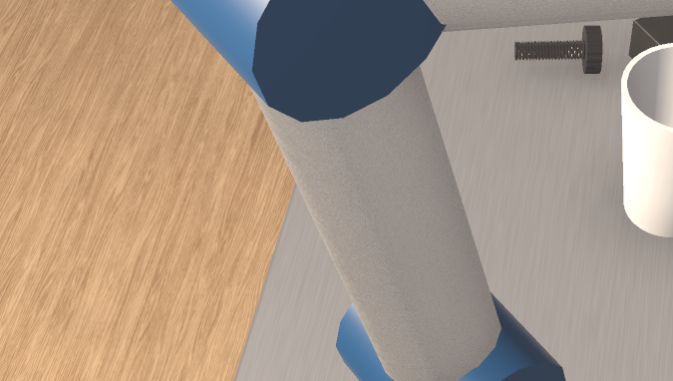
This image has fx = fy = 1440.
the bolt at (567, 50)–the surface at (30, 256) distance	4.3 feet.
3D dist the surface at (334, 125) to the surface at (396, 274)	0.3 feet.
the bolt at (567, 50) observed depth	2.8 feet.
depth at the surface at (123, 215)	6.8 feet.
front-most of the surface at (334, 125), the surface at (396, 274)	The surface at (334, 125).
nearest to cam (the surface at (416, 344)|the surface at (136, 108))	The surface at (416, 344).
